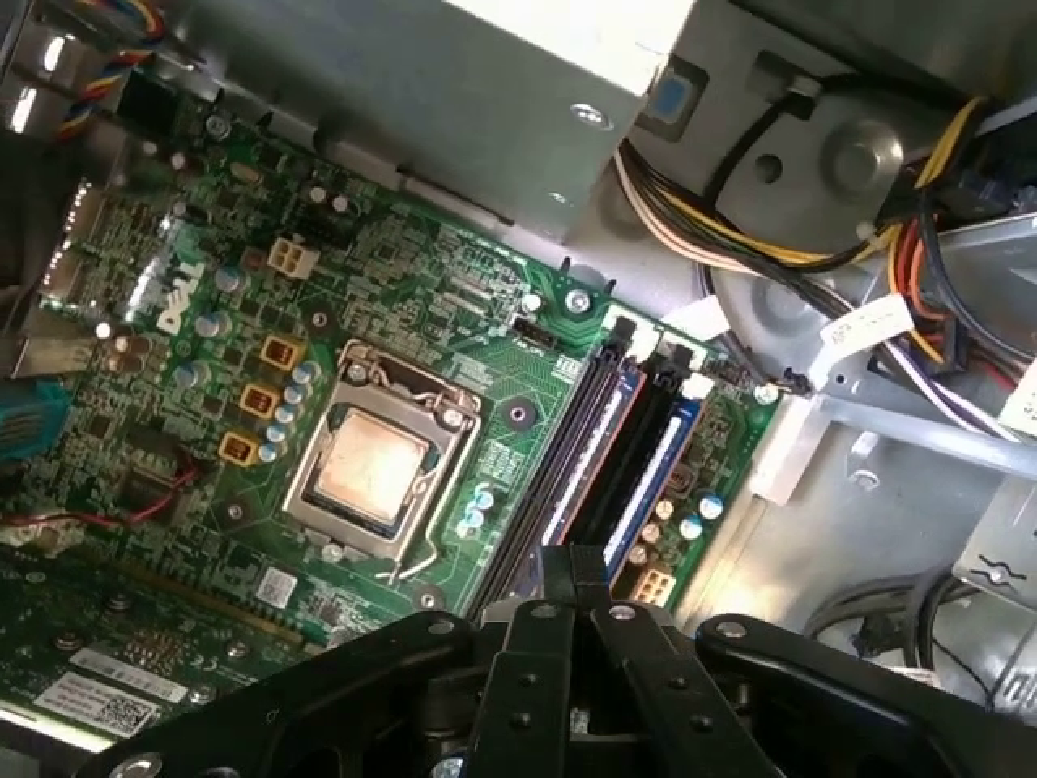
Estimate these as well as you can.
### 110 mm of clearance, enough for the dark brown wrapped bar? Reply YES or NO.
dark brown wrapped bar not found

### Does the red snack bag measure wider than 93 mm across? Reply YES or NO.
red snack bag not found

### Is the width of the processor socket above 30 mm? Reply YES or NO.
YES

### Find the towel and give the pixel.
not in this picture

